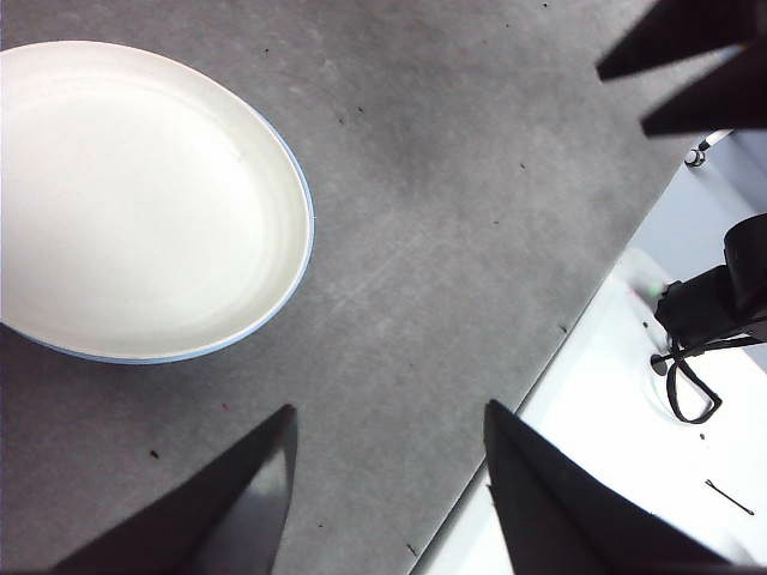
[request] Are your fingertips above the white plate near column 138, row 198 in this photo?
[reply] No.
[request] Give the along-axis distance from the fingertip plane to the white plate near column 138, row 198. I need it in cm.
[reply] About 22.1 cm.
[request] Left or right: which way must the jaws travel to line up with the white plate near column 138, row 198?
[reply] Left, that's it.
